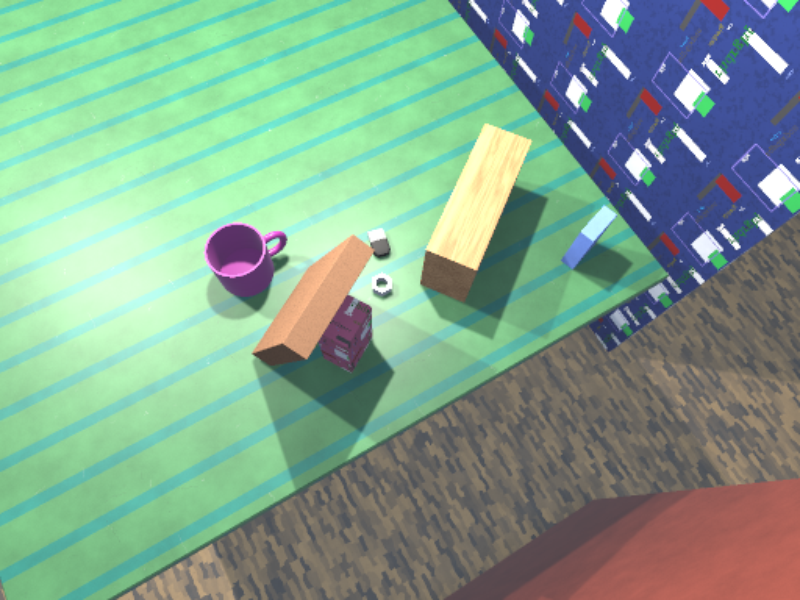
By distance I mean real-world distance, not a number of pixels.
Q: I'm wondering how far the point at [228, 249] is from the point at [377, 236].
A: ~203 mm.
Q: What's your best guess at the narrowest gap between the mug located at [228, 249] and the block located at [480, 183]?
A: ~186 mm.
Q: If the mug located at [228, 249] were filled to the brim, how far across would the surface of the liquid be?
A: ~71 mm.
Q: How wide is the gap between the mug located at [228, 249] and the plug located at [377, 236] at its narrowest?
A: ~112 mm.
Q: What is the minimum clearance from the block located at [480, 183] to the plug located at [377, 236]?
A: ~56 mm.
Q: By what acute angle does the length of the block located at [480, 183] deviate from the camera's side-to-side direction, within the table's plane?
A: ~66 deg.
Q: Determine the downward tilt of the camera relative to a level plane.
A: ~68 deg.
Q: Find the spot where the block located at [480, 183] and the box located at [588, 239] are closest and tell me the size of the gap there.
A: ~102 mm.
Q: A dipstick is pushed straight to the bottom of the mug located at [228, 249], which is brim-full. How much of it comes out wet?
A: ~65 mm.
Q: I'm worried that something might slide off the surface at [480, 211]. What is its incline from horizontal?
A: ~0 deg.
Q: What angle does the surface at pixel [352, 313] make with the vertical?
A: ~90 deg.
